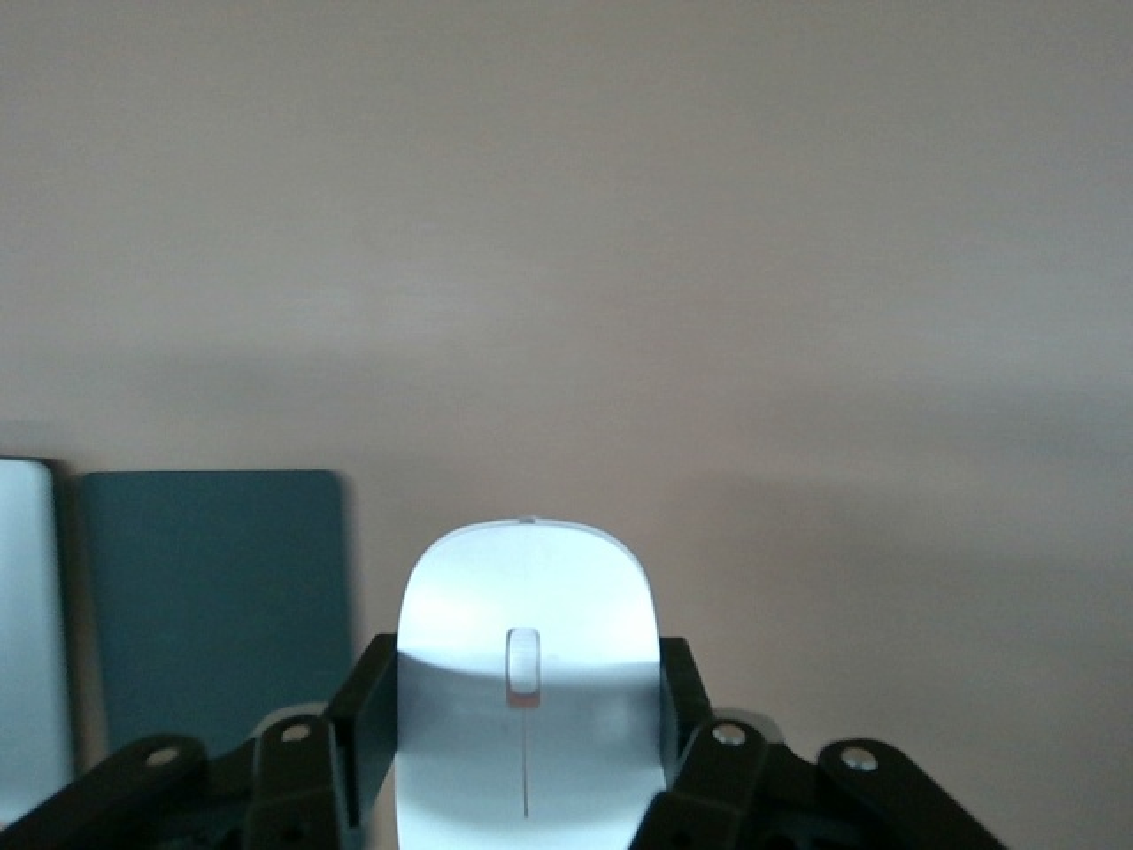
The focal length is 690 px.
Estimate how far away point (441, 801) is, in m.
0.139
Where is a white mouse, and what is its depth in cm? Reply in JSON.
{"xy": [528, 673], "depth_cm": 13.7}
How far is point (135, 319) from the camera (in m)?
0.353
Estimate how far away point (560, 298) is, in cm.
31.5
